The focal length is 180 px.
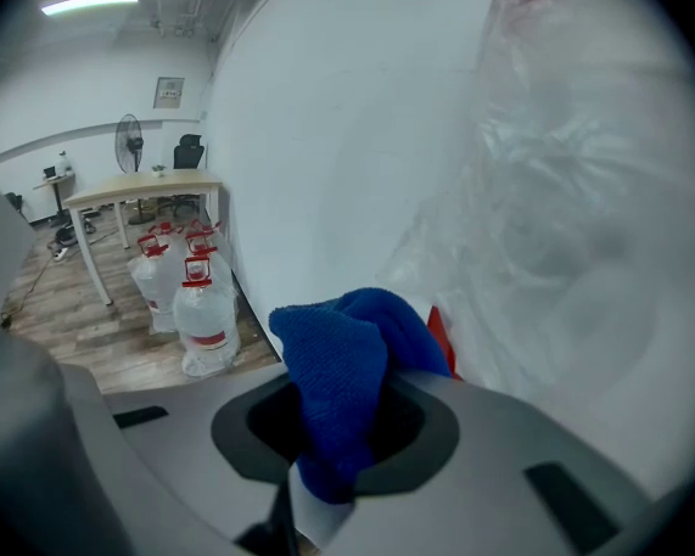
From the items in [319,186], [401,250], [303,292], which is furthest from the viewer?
[303,292]

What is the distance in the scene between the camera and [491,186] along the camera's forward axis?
0.563 feet

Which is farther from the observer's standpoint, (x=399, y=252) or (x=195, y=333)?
(x=195, y=333)

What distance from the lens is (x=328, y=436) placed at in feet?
0.209

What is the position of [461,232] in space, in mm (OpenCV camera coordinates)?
(149, -57, 214)

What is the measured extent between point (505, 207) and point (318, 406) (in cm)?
25.6

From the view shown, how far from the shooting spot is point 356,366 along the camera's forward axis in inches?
2.85

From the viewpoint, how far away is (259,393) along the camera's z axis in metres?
0.063

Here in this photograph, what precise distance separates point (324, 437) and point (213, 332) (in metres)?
0.890

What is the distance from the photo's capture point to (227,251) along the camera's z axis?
1120 millimetres

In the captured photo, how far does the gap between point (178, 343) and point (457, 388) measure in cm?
135.4

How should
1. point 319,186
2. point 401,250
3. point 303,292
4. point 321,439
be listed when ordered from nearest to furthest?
point 321,439, point 401,250, point 319,186, point 303,292

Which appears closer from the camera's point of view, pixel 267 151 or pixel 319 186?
pixel 319 186

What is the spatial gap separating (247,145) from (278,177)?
1.479ft

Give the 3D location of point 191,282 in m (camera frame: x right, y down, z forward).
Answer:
(-0.597, 0.024, 0.575)

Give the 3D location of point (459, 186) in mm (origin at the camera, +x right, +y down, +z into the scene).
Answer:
(145, -116, 202)

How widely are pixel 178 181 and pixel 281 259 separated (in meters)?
1.074

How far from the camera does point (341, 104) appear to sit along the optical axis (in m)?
0.306

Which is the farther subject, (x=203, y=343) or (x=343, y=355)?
(x=203, y=343)

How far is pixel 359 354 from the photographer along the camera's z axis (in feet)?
0.245

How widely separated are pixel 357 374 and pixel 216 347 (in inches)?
37.75

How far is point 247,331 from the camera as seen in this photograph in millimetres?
1055

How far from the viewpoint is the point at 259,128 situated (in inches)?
23.76
